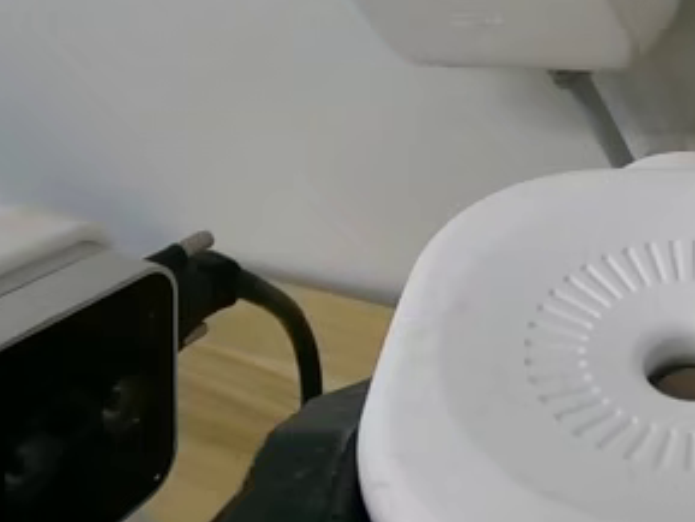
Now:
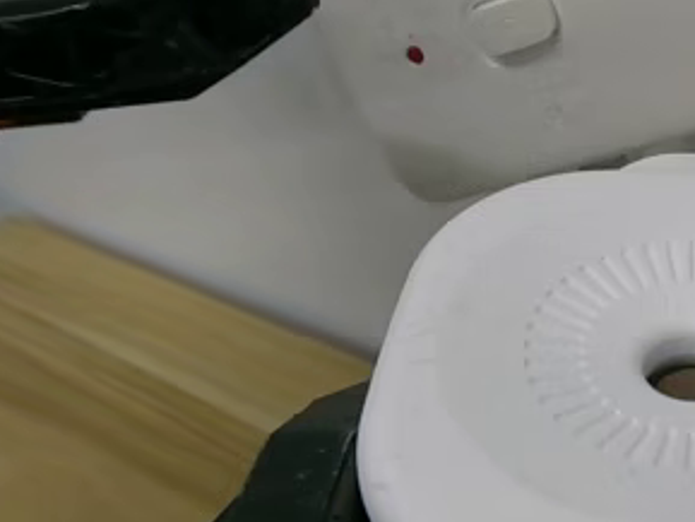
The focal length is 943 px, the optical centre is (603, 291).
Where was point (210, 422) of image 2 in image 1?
hidden
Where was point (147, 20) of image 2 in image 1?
moved
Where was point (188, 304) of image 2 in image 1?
[351, 318]
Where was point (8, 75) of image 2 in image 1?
moved
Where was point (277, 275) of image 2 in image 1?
hidden
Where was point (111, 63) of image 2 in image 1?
moved
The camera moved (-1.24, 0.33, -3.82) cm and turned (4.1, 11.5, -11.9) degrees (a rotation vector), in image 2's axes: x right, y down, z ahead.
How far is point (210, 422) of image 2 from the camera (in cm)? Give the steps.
Match in image 1: hidden, so can't triangulate
Depth by eye ≈ 43.2 cm
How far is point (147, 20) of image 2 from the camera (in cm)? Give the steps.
Match in image 1: it moved, so can't triangulate
Depth by eye ≈ 16.0 cm
